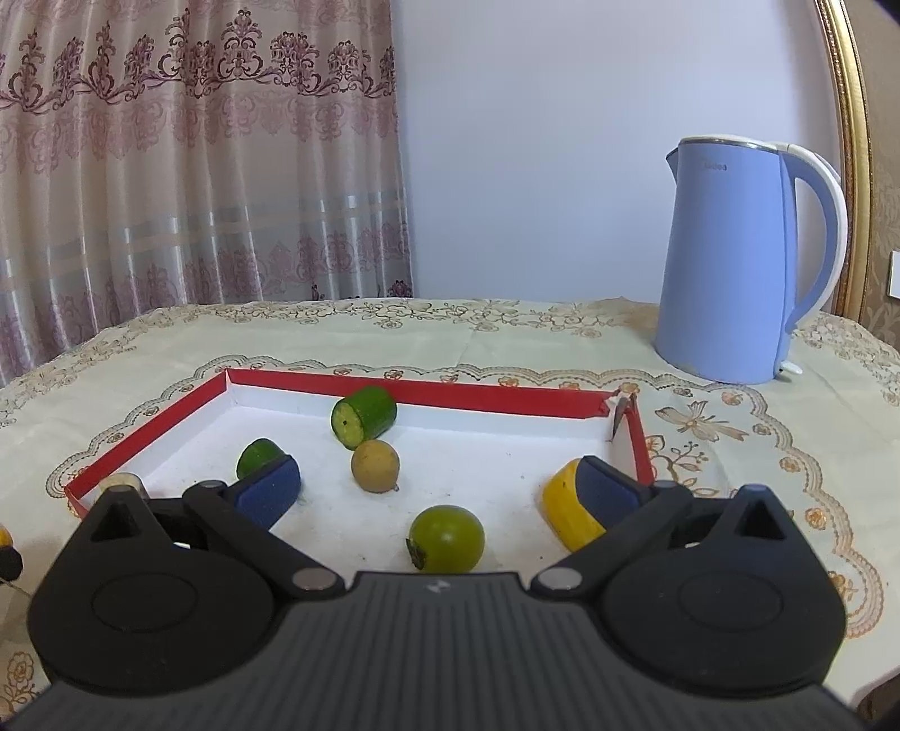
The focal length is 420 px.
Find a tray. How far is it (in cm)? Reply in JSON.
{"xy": [422, 391], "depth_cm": 29.0}
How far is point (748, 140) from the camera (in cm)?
25.9
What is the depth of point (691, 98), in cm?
76.7
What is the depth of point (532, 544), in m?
0.189
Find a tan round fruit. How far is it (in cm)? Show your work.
Pixel: (376, 465)
Opposite edges: (350, 466), (400, 466)
Size in the image = 400 - 350 = 50 px
Physical size ≈ 2.8 cm
Distance = focal length × physical size / size in the image = 420 × 2.8 / 50 = 23.5 cm
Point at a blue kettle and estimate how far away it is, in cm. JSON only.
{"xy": [732, 259], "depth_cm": 30.2}
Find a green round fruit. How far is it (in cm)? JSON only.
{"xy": [448, 538], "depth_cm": 16.4}
